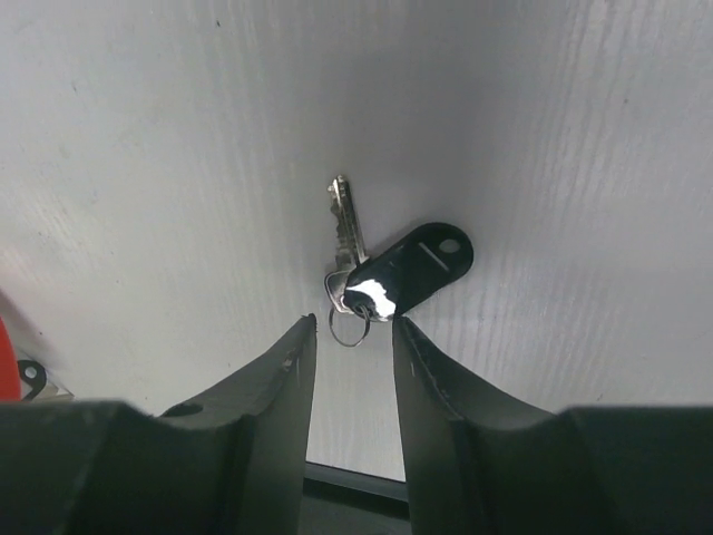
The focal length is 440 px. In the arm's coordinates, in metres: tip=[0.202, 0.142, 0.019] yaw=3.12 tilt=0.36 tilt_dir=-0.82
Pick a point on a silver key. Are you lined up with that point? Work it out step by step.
Silver key: at (350, 242)
Spot straight below the gripper: (357, 315)
Gap right in the picture ≈ -0.004 m
Gap up in the picture ≈ 0.027 m
Picture right, in the arm's axes = (cos(yaw), sin(yaw)) = (cos(3.12), sin(3.12)) = (-1.000, 0.022)
Picture up, in the arm's axes = (-sin(yaw), cos(yaw)) = (-0.022, -1.000)
Move = gap right · picture right + gap up · picture up = -0.004 · (-1.000, 0.022) + 0.027 · (-0.022, -1.000) = (0.003, -0.027) m
Goal = tip + move = (0.202, 0.142) + (0.003, -0.027) = (0.205, 0.115) m
Length of the move = √(0.003² + (-0.027)²) = 0.027 m
Lined up (within 0.02 m)? 0.027 ≥ 0.02, so no
